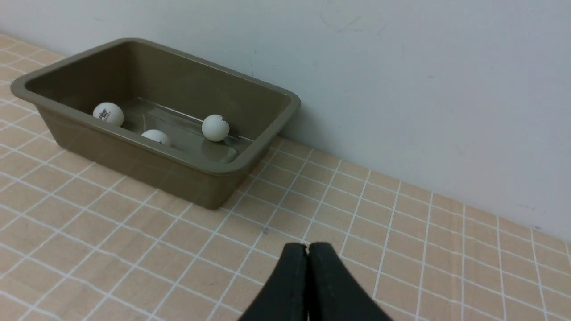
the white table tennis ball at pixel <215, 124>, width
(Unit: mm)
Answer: 39 millimetres
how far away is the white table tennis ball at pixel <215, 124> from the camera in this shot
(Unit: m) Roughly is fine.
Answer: 0.59 metres
